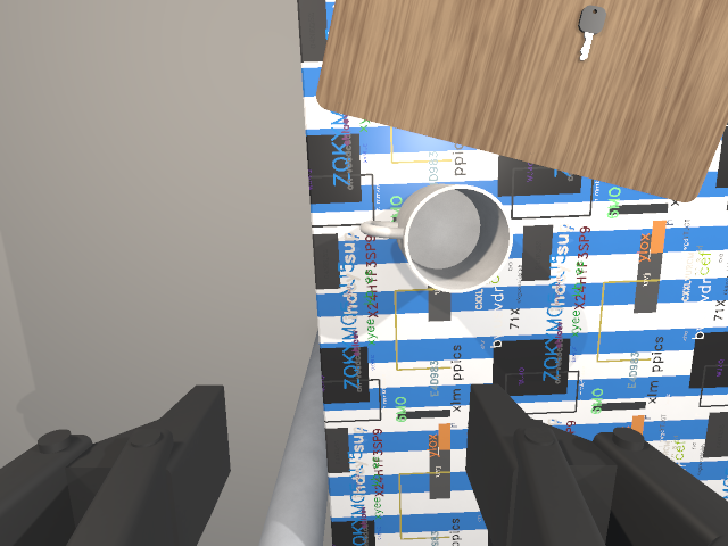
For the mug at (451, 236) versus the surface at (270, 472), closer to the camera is the mug at (451, 236).
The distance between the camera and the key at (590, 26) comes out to 39.6cm.
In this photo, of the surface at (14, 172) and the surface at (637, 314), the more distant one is the surface at (14, 172).
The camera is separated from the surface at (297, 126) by 127.9cm.
